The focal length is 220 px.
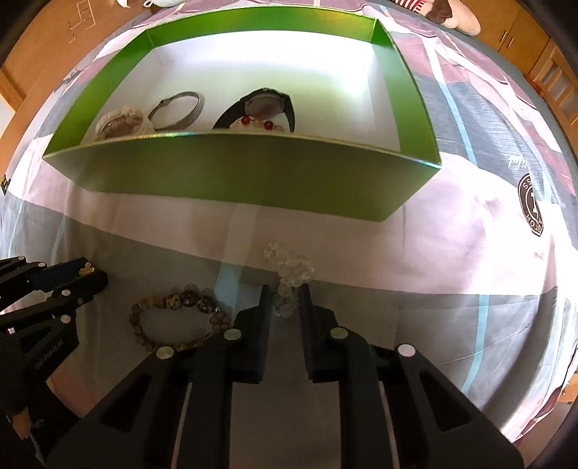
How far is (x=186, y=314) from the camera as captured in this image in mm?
128

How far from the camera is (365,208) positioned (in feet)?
0.420

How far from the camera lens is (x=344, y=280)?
5.28 inches

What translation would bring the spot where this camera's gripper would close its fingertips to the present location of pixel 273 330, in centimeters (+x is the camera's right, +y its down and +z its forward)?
(-0.8, 2.1, -0.3)

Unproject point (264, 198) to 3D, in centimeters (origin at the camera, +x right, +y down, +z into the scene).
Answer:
(-1.3, -2.3, 13.6)

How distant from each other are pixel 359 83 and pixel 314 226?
0.554ft

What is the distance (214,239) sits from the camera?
14.1cm

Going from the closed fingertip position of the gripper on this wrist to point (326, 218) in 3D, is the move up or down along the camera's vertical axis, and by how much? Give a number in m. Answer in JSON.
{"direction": "up", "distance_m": 0.048}

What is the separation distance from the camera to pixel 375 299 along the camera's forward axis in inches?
5.13

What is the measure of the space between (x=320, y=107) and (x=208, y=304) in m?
0.181

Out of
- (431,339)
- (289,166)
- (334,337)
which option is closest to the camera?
(334,337)

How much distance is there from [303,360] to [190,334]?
73mm

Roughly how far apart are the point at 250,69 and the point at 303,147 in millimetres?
187

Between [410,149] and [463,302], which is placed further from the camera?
[463,302]

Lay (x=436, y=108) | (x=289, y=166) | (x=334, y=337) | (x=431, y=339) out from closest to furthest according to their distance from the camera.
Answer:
(x=334, y=337), (x=289, y=166), (x=431, y=339), (x=436, y=108)

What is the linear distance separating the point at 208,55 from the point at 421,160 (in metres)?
0.275

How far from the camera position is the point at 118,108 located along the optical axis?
0.163m

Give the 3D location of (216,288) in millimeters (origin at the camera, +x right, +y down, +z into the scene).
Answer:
(-43, 33, 133)

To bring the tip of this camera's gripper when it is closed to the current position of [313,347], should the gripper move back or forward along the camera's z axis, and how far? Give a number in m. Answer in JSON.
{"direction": "back", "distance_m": 0.056}

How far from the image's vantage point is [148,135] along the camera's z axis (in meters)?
0.080

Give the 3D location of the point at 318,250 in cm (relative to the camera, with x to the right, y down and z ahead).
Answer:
(2.1, 0.9, 13.9)

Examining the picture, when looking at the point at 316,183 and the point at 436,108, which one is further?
the point at 436,108

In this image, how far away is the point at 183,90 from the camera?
18.5 cm

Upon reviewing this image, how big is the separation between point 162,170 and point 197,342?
107mm

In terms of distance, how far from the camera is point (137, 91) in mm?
182

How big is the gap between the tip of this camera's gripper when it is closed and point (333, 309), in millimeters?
30
